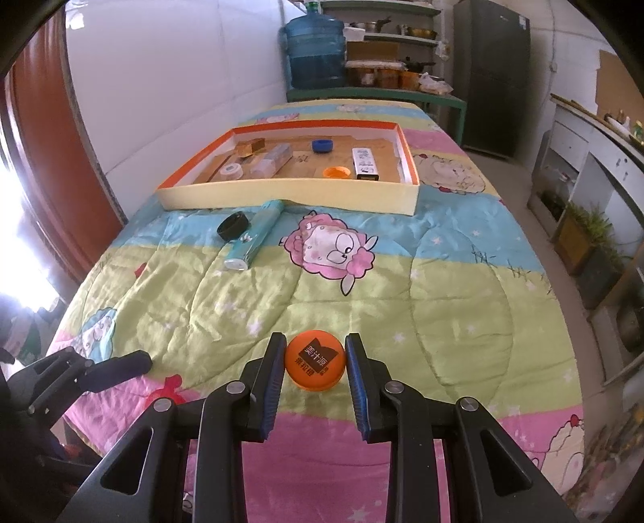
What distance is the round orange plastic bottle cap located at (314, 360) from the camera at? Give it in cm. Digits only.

11.2

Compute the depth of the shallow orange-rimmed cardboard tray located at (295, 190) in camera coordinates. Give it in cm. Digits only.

22.2

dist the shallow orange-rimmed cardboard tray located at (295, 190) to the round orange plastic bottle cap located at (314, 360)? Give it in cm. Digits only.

16.3

